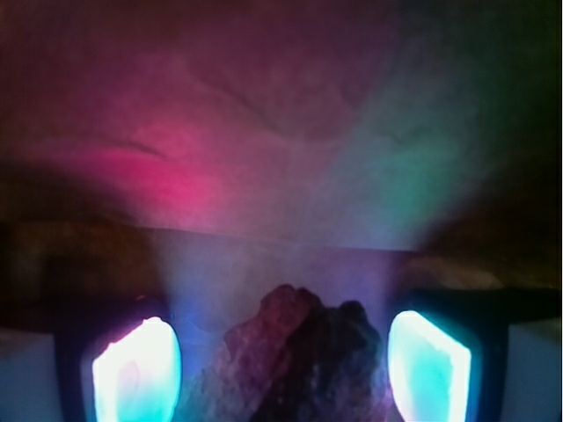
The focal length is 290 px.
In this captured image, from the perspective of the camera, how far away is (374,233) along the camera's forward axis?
92 millimetres

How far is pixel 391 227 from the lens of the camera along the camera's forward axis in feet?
0.299
